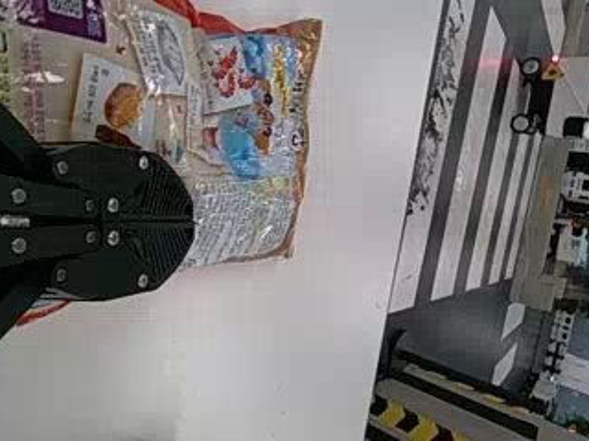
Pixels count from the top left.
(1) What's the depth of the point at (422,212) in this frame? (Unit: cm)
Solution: 251.1
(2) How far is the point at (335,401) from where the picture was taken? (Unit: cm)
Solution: 48.1
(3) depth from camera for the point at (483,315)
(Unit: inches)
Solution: 179.4
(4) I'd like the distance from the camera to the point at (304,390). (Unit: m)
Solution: 0.423
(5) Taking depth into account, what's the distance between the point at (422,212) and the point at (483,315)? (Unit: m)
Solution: 2.736
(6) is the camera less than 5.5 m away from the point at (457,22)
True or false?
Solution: true
